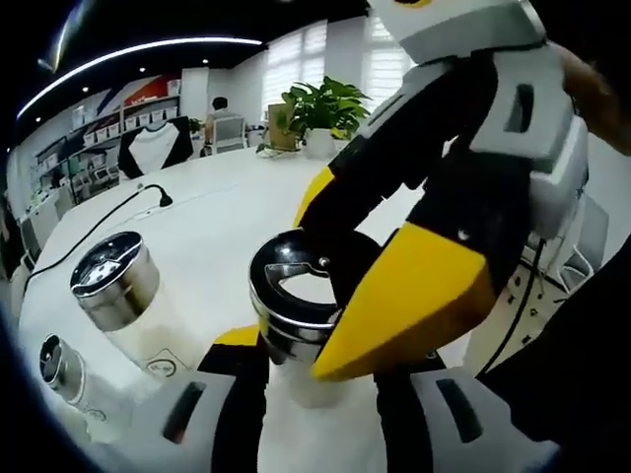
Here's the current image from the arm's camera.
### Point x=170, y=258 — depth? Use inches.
9.4

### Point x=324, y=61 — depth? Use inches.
86.9

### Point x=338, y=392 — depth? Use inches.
4.8

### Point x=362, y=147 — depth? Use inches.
3.3

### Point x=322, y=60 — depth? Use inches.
87.3

